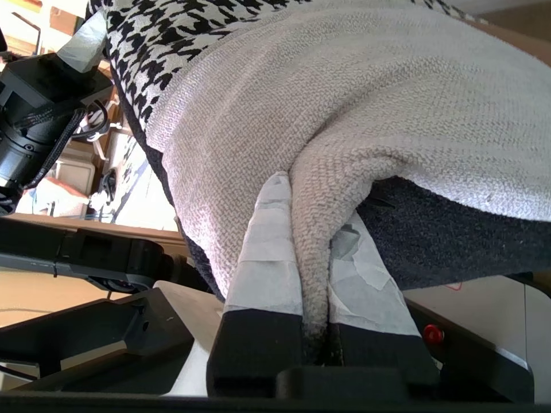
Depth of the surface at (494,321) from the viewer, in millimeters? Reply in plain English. Roughly 490 mm.
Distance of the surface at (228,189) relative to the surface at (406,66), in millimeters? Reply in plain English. I'd say 77 mm.
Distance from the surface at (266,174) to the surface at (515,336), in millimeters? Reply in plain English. 494 mm
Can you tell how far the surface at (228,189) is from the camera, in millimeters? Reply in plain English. Estimated at 128 mm.
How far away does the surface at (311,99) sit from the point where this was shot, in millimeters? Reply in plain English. 127 mm, roughly.
